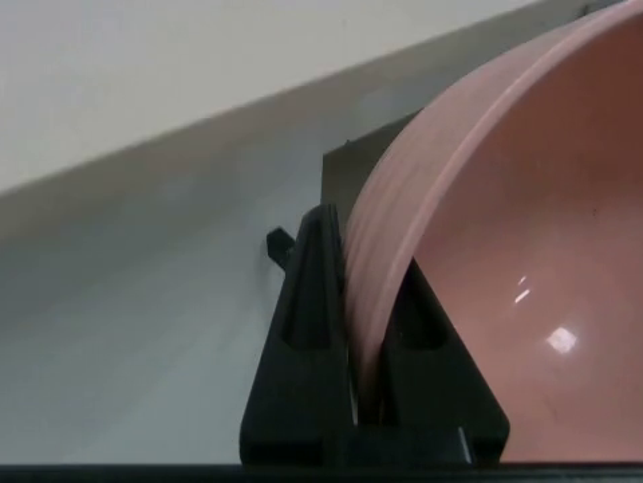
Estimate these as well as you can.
What distance separates point (497, 154) from point (326, 23)? [inches] A rough figure will do. 9 in.
What distance separates point (604, 388) from point (107, 176)? [inches] A rough figure will do. 8 in.
What distance separates point (188, 250) from point (485, 26)? [inches] A rough figure will do. 11 in.
Is point (485, 26) more than 9 in from where the picture was taken? Yes.
How far does the camera sit from point (326, 23)? [inches] A rough figure will do. 13 in.
